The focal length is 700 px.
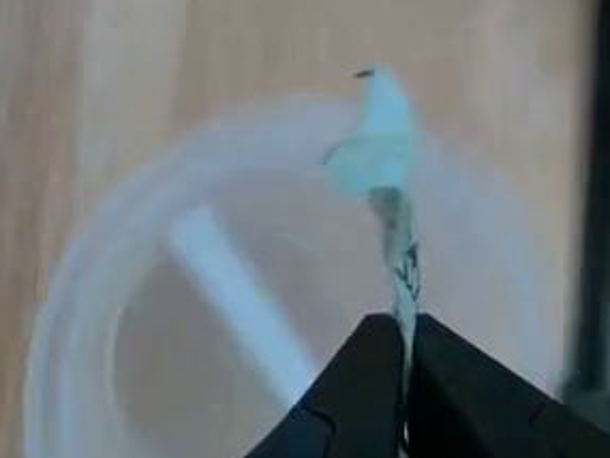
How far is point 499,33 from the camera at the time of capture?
0.695 feet

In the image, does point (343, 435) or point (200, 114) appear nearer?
point (343, 435)

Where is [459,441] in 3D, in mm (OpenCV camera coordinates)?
(17, 23, 75)

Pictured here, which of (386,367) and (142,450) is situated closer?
(386,367)

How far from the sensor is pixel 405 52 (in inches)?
7.76

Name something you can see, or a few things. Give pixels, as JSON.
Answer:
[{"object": "clear cup", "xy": [75, 285]}]

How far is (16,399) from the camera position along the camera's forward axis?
15.1cm

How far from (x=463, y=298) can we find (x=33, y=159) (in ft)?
0.395

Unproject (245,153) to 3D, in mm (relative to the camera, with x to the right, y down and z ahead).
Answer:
(-15, -19, 176)

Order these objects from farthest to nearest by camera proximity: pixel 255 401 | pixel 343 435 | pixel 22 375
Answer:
pixel 255 401, pixel 22 375, pixel 343 435

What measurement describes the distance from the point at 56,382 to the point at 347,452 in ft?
0.356

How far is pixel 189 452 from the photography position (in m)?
0.165

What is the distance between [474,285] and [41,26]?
5.24 inches

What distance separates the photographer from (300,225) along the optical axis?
0.180 meters

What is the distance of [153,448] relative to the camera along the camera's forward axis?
0.162 meters

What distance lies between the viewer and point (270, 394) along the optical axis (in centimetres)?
17.4

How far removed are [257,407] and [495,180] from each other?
0.097 meters

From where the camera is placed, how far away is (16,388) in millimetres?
151
